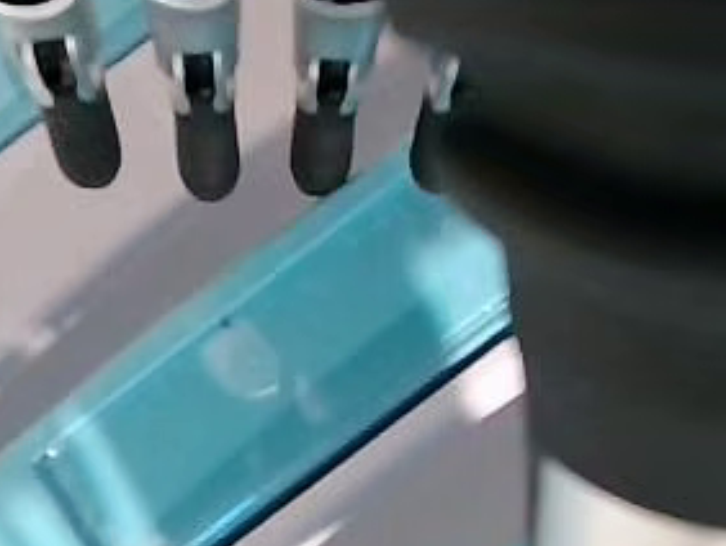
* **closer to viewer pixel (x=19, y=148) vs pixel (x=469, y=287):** Pixel (x=469, y=287).
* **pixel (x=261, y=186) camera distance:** 0.226 m.
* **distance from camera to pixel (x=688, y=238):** 0.046 m.
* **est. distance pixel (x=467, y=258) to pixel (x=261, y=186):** 0.061 m.
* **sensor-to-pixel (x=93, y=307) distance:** 0.219 m.
